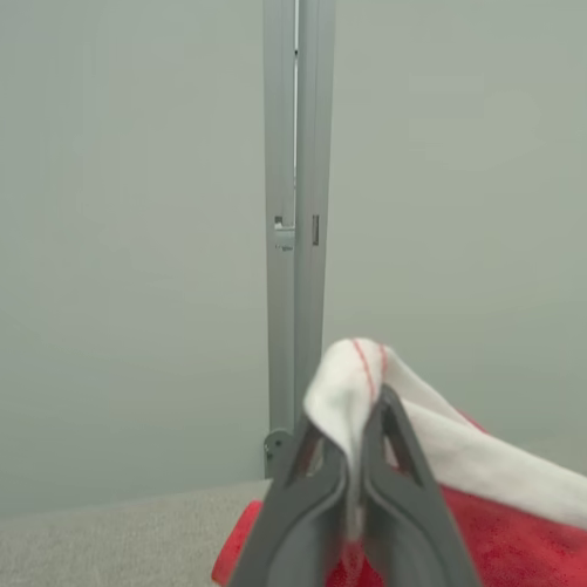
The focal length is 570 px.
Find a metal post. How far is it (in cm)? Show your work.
Location: (282, 203)
Endpoints: (266, 221), (330, 221)
Size in pixels = 330 − 266 = 64 px
Real size ≈ 7.3 cm
Distance = focal length × real size ÷ size in pixels = 570 × 7.3 ÷ 64 = 65.0 cm
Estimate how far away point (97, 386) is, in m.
0.623
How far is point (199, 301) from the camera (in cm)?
62.6
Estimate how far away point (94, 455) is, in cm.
65.1
